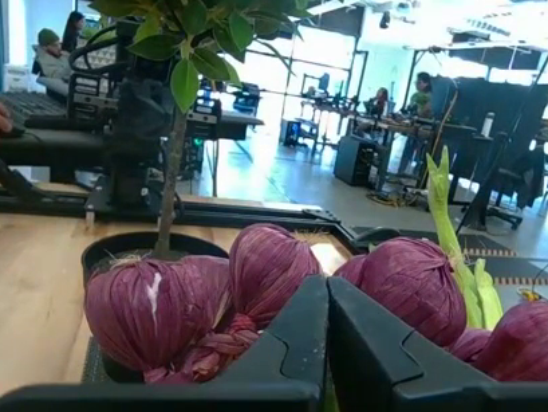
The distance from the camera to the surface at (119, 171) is 671 mm.
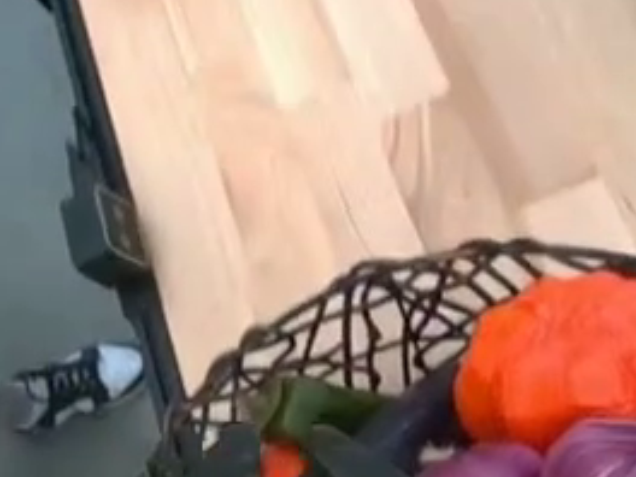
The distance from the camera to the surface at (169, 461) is 313 mm.
